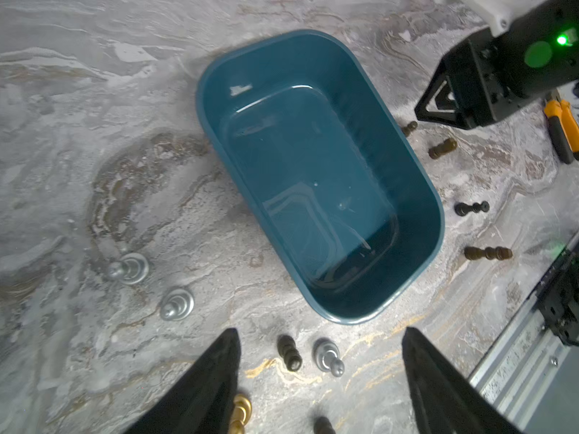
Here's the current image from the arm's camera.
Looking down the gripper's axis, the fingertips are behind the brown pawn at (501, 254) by sixteen centimetres.
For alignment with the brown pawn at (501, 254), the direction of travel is right.
